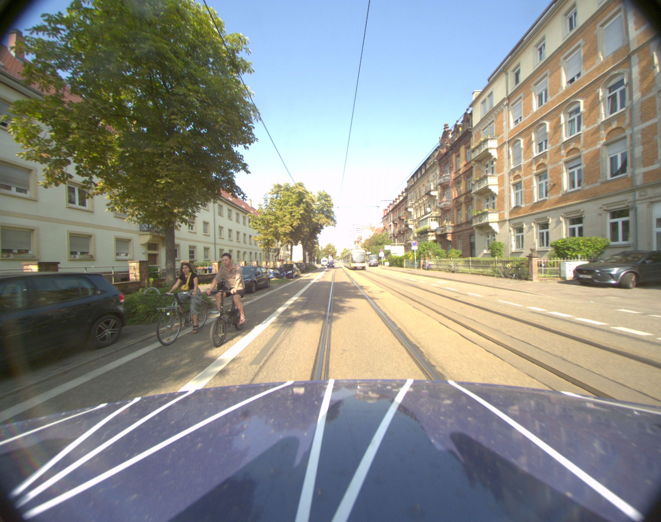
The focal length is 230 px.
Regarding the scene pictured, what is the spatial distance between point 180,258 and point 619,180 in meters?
33.2

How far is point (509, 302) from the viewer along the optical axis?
27.9ft

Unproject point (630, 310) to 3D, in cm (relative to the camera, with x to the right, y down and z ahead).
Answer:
(919, 144, 714)

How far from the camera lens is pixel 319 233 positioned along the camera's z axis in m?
43.8

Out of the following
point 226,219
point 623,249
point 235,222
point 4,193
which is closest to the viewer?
point 4,193

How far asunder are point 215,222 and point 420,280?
25.4 m

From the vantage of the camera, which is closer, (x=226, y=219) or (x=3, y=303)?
(x=3, y=303)

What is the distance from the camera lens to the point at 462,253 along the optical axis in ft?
88.0

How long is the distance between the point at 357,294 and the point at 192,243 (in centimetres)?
2144

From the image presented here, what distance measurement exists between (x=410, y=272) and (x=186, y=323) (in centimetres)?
2381

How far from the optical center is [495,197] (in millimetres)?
27302

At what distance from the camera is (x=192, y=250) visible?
24666 millimetres

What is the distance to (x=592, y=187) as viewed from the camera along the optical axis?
15.1 meters

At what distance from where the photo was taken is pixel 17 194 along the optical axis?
37.0ft

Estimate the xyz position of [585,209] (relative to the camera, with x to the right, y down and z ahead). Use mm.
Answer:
(17022, -3593, 15568)

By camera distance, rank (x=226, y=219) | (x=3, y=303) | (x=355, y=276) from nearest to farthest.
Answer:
(x=3, y=303) → (x=355, y=276) → (x=226, y=219)

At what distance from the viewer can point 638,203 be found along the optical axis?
12.7 meters

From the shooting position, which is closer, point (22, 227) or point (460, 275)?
point (22, 227)

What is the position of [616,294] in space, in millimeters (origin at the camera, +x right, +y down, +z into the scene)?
(11288, 1204, 9198)

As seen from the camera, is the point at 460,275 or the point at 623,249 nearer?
the point at 623,249

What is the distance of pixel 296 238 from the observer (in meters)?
27.7

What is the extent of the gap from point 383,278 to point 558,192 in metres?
14.5

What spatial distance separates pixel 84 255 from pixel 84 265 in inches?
22.6
